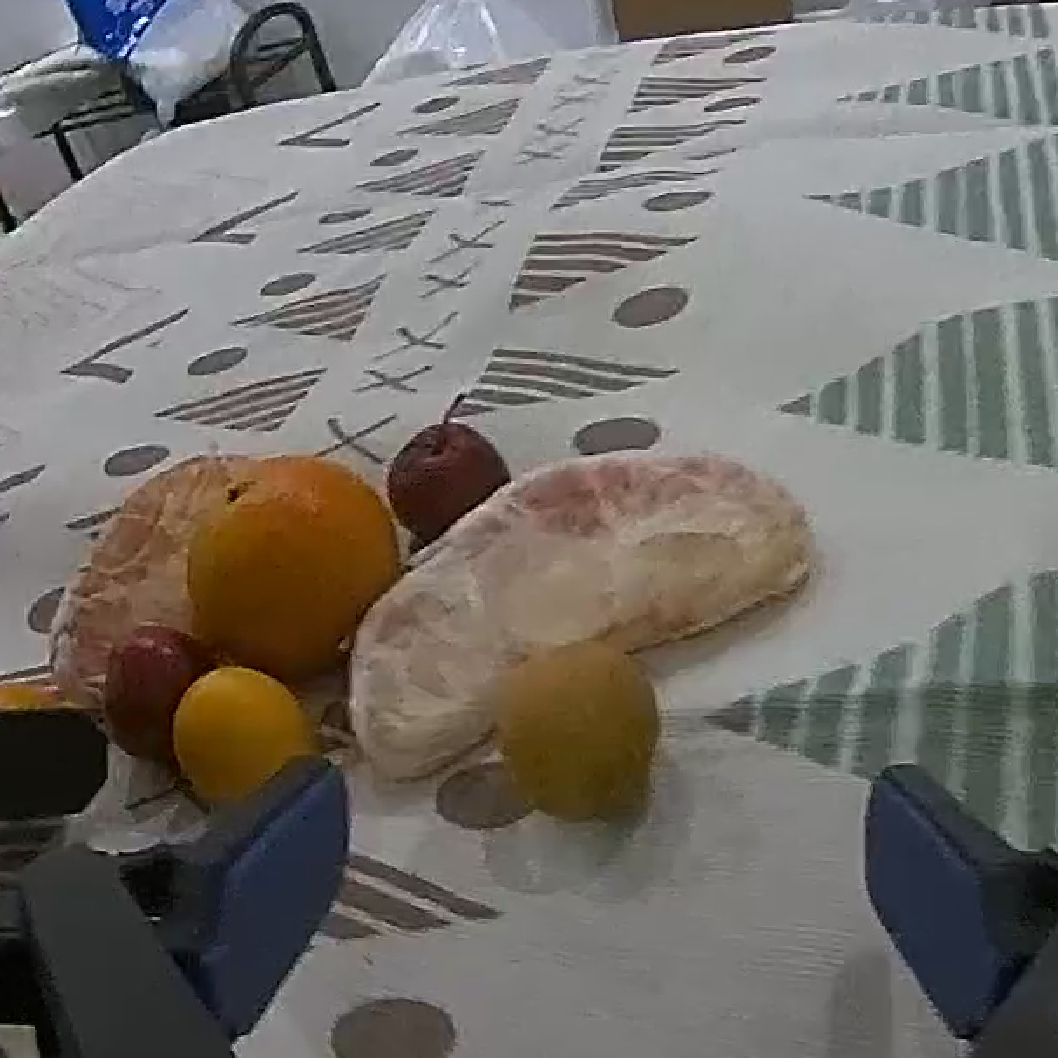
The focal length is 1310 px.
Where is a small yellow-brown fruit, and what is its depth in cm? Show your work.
Position in the image: (579, 718)
Opposite edges: (576, 645), (576, 818)
Span in pixels = 818 − 645 = 173 px
Actual span ≈ 2.7 cm
Depth = focal length × actual span / span in pixels = 1310 × 2.7 / 173 = 20.4 cm
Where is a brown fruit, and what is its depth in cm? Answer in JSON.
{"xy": [152, 663], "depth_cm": 22.7}
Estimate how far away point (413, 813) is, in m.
0.210
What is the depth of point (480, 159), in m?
0.438
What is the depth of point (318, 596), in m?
0.232
